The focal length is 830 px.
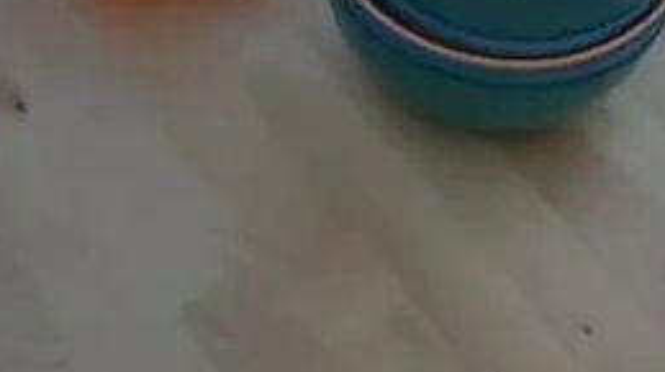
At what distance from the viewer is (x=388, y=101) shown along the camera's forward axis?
440mm

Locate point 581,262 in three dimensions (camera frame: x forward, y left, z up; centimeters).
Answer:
(39.0, -12.0, -3.6)

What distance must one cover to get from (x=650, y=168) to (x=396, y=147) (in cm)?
13.2

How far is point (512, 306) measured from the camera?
1.246 feet

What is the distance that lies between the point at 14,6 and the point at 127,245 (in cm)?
15.4

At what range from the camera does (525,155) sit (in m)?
0.422

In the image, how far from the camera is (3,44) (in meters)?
0.463

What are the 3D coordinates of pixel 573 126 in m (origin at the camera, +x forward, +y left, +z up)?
(0.429, -0.126, 0.032)

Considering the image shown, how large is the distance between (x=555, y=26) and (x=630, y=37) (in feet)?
0.128

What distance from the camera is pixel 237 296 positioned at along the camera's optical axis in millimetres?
388

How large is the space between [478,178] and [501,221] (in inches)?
1.04

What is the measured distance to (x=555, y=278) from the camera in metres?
0.386

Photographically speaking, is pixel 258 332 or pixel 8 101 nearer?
pixel 258 332

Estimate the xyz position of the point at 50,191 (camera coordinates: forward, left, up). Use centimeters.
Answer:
(41.9, 12.7, -0.4)

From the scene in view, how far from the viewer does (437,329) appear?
0.375 meters

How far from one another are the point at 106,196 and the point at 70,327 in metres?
0.066

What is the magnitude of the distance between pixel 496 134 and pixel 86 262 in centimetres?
20.5

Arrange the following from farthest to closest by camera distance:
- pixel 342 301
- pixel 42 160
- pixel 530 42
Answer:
pixel 42 160, pixel 342 301, pixel 530 42

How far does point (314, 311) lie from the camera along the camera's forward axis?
0.382m

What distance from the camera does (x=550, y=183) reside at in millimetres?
412

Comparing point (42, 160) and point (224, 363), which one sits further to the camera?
point (42, 160)

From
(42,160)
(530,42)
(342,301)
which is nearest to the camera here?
(530,42)
